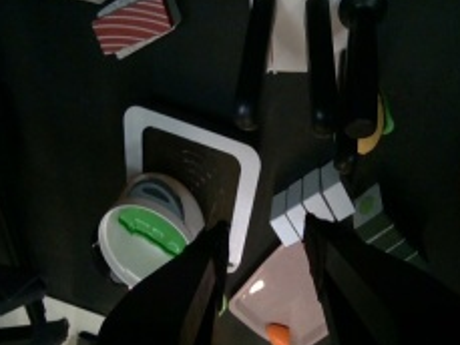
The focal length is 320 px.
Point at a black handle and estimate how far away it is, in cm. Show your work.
Location: (320, 37)
Opposite edges: (310, 65), (334, 64)
Span in the image = sqrt((334 - 310)**2 + (65 - 64)**2) = 24 px
Real span ~ 1.1 cm
Distance = focal length * real span / span in the image = 320 * 1.1 / 24 = 14.7 cm
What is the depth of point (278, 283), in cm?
48.2
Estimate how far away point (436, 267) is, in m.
0.412
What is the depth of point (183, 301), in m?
0.085
